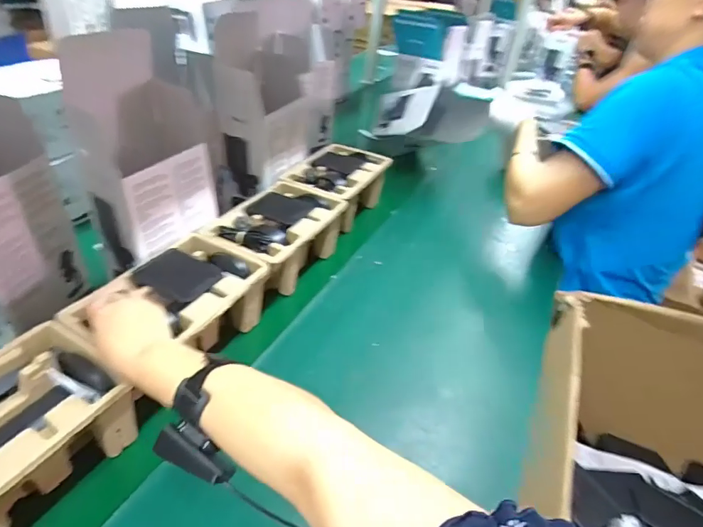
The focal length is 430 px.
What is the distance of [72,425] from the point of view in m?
0.375

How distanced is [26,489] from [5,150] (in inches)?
19.00

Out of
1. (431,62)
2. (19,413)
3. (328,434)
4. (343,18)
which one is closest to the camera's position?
(328,434)

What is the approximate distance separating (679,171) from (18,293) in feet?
3.297

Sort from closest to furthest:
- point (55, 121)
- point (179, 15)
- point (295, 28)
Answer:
point (55, 121), point (179, 15), point (295, 28)

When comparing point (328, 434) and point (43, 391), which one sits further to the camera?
point (43, 391)

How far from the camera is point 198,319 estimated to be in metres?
0.501

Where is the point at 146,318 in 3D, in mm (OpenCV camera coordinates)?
(-214, 57, 433)

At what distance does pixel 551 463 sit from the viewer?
0.450 meters

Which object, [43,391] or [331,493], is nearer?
[331,493]

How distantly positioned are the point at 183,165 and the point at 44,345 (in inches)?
11.13

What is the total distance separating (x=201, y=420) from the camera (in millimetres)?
342

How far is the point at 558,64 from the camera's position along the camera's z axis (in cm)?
186.0

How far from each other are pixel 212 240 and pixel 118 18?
38.4 centimetres

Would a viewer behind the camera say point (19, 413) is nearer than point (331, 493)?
No

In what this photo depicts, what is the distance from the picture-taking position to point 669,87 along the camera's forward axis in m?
0.708

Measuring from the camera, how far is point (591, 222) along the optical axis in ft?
2.703

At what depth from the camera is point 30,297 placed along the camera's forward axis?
1.811 ft

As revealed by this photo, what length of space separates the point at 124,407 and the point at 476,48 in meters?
1.601

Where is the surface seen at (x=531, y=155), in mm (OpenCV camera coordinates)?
(345, -210, 857)

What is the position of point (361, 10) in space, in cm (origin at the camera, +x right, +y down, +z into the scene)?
(3.0, -86.1, 146.7)

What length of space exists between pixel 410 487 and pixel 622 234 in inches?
28.24

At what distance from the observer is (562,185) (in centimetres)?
75.2
